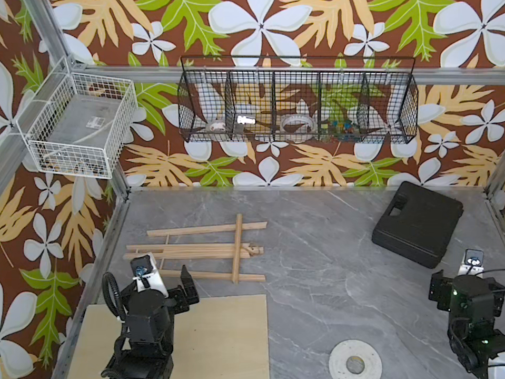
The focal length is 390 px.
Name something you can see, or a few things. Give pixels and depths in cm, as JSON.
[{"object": "black plastic case", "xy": [419, 219], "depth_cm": 110.7}]
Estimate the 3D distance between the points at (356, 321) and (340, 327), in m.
0.044
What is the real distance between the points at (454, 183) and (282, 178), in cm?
56.5
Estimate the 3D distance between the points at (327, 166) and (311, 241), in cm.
25.5
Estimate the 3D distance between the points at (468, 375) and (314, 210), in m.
0.590
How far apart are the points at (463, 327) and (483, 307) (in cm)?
6.2
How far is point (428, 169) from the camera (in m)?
1.218
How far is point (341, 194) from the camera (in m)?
1.224
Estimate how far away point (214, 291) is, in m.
1.001
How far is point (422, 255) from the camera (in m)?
1.007
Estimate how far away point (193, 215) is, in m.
1.169
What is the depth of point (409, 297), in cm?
99.9
